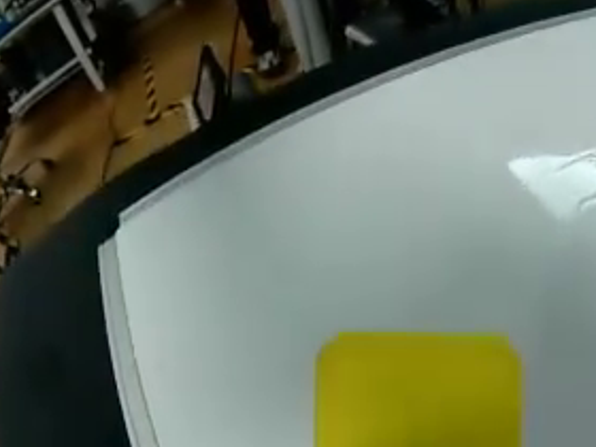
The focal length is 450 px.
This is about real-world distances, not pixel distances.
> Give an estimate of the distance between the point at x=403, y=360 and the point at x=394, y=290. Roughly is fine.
About 5 inches.
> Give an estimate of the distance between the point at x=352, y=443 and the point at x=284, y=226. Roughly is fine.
About 8 inches.
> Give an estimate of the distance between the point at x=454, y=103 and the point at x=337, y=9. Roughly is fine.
About 47 inches.
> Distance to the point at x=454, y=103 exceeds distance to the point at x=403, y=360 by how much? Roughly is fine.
The point at x=454, y=103 sits 8 inches further back.
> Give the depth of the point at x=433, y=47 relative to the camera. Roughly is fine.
14 inches from the camera.
